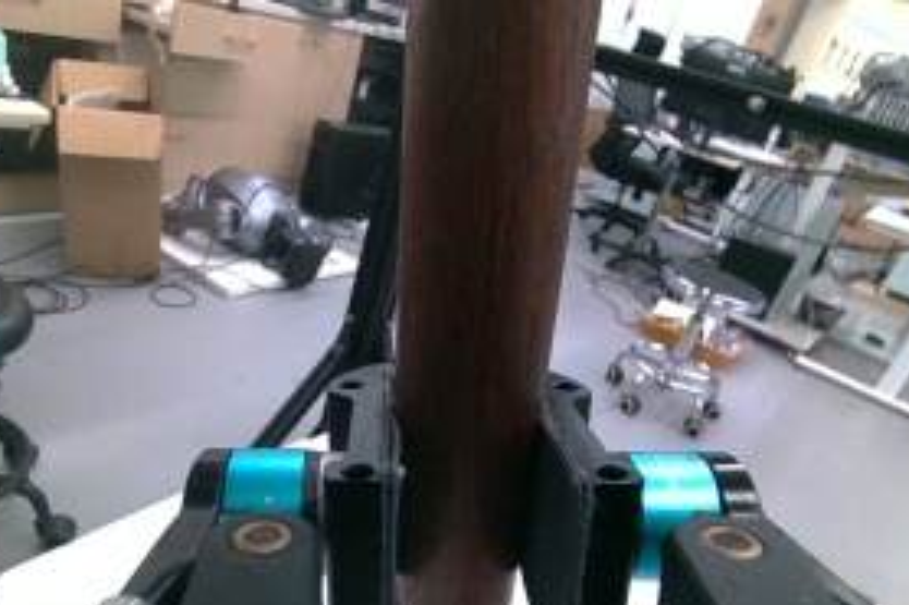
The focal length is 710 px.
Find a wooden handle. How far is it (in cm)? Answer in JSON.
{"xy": [501, 53], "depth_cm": 7.4}
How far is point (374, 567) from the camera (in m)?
0.080
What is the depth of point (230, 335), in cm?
211.6
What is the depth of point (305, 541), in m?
0.071
